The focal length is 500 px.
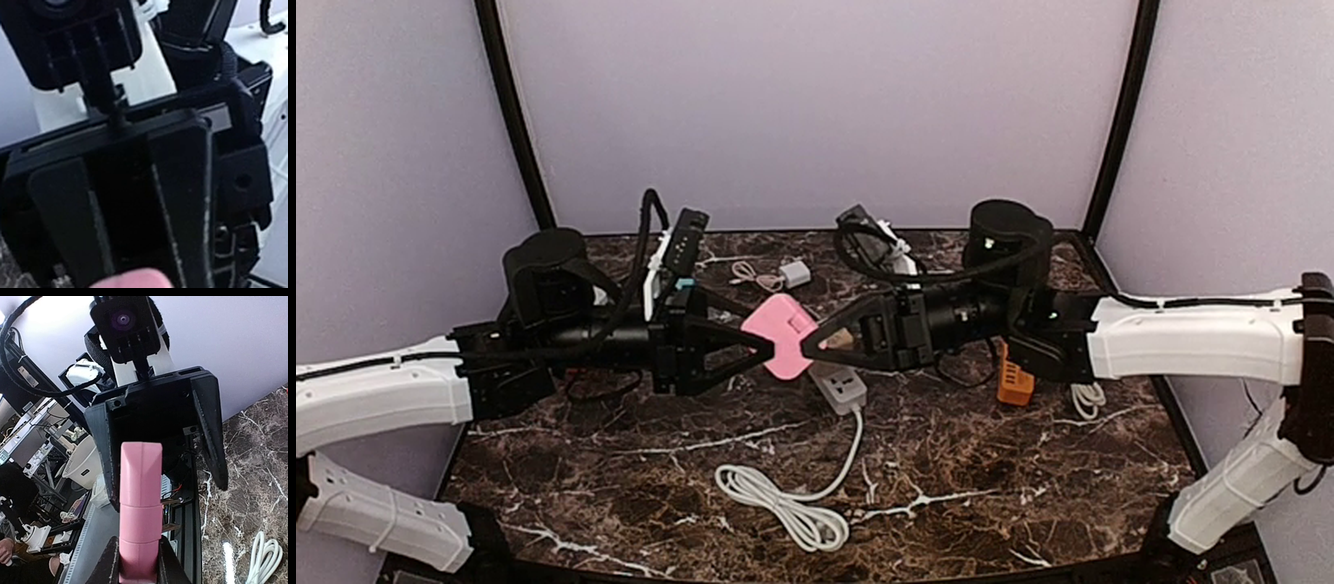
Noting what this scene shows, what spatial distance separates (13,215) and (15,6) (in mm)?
86

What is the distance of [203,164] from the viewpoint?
148 millimetres

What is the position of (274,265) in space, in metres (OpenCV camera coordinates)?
(0.227, 0.204, 0.830)

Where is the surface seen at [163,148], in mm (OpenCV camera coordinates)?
(6, 1, 153)

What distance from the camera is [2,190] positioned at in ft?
0.572

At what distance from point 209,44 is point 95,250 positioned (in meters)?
0.145

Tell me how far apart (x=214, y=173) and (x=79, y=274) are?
0.161ft

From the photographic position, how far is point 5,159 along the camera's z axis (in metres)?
0.181

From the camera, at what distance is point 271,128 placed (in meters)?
0.510

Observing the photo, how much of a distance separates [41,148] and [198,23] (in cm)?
10.5

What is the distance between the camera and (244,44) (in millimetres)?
344

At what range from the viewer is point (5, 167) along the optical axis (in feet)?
0.591

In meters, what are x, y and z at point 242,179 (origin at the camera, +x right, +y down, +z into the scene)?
(0.037, 0.013, 0.185)

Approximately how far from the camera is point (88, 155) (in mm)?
161

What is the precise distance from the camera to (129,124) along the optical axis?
17.0 centimetres

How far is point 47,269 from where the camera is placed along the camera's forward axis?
0.651ft
